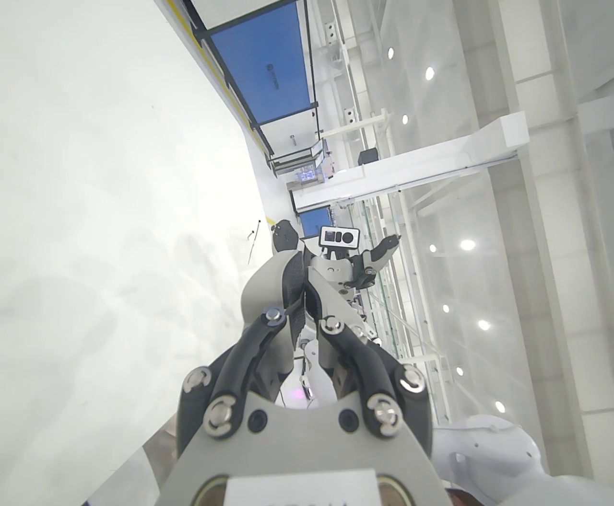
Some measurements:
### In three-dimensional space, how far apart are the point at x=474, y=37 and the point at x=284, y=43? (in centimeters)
292.7 centimeters

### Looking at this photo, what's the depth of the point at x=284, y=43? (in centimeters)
165.6 centimeters

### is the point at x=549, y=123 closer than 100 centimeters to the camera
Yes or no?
No

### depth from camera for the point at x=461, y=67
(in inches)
115.5 inches

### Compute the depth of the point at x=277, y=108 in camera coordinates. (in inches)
87.7 inches

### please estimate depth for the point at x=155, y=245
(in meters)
0.232 meters

